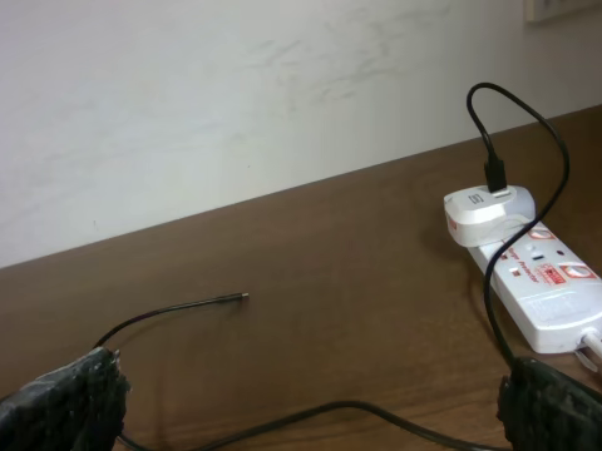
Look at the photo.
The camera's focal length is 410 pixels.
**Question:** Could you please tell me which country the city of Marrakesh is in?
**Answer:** Morocco

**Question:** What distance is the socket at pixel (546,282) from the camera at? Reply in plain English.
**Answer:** It's 0.289 meters away.

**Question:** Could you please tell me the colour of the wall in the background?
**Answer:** White or pale grey

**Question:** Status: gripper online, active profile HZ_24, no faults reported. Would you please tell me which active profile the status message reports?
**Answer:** The active profile is HZ_24.

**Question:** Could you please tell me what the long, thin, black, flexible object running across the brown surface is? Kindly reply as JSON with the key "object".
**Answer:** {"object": "cable"}

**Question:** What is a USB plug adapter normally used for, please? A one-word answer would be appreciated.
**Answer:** Charging

